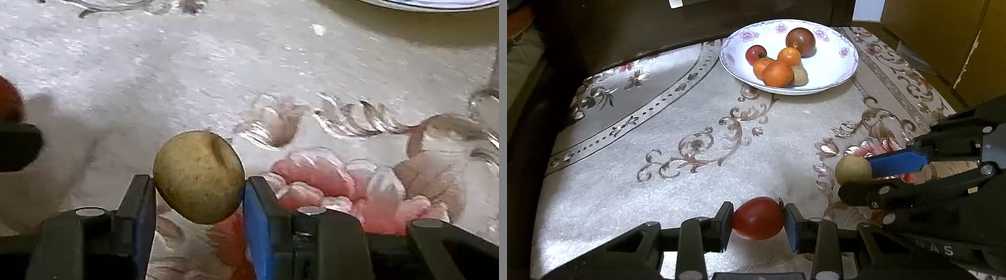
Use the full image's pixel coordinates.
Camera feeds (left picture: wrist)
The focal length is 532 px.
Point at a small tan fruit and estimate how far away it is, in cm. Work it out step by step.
Pixel: (199, 176)
Opposite edges: (171, 137), (230, 216)
Size in pixels = √((230 − 171)² + (216 − 137)²) = 99 px
True size ≈ 2.7 cm
Distance = focal length × true size / size in pixels = 532 × 2.7 / 99 = 14.5 cm
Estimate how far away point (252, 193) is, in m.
0.130
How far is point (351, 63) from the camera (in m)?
0.225
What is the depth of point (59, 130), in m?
0.214
